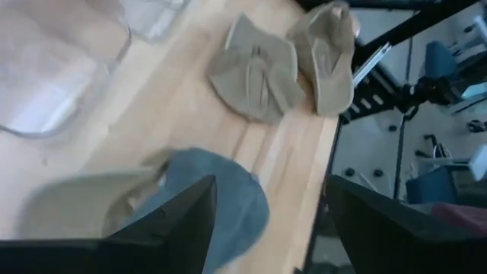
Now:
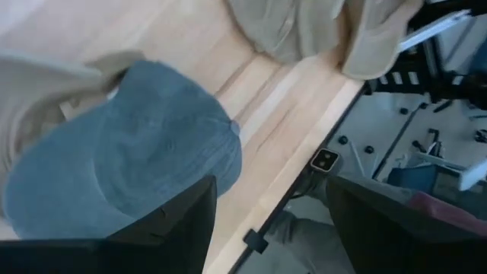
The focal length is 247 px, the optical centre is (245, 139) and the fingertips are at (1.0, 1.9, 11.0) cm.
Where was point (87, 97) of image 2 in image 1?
[144, 188]
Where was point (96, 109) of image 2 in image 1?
[153, 194]
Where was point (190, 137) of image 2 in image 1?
[225, 193]
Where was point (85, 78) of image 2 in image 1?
[142, 174]
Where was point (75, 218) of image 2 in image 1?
out of view
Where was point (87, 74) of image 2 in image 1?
[143, 171]
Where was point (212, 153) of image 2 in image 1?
[244, 200]
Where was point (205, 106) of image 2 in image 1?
[229, 168]
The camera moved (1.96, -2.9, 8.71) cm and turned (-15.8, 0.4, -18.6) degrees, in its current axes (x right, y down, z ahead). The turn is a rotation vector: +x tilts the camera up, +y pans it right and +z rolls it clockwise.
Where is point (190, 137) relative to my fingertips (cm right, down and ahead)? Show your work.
In image 1: (225, 193)
Lens distortion: small
Corrected for the turn = (225, 193) rotated by (15.8, -0.4, 18.6) degrees = (219, 116)
Parallax in x = 219 - 190 = 29 px
Pixels from centre = 219 - 245 = -26 px
Depth = (focal length * move right - pixels from centre * move ahead) / parallax = (247 * 1.96 - (-26) * 8.71) / 29 = (484.12 - (-226.46)) / 29 = 710.58 / 29 = 24.5 cm
Right of the camera = (x - centre x) * depth / focal length = (190 - 245) * 24.5 / 247 = -5.5 cm
Down from the camera = (y - centre y) * depth / focal length = (137 - 139) * 24.5 / 247 = -0.2 cm
Offset = (right, down, depth) - fingertips = (-5.5, -0.2, 24.5) - (1.0, 1.9, 11.0) = (-6.5, -2.1, 13.5) cm
Between the fingers? no
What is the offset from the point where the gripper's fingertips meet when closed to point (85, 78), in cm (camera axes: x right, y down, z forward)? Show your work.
In image 1: (142, 174)
Lens distortion: small
Corrected for the turn = (142, 174) rotated by (15.8, -0.4, 18.6) degrees = (143, 71)
Parallax in x = 143 - 85 = 58 px
Pixels from centre = 143 - 245 = -102 px
Depth = (focal length * move right - pixels from centre * move ahead) / parallax = (247 * 1.96 - (-102) * 8.71) / 58 = (484.12 - (-888.42)) / 58 = 1372.54 / 58 = 23.7 cm
Right of the camera: about -15.6 cm
Down from the camera: about -6.0 cm
Offset = (right, down, depth) - fingertips = (-15.6, -6.0, 23.7) - (1.0, 1.9, 11.0) = (-16.6, -7.9, 12.7) cm
Between the fingers? no
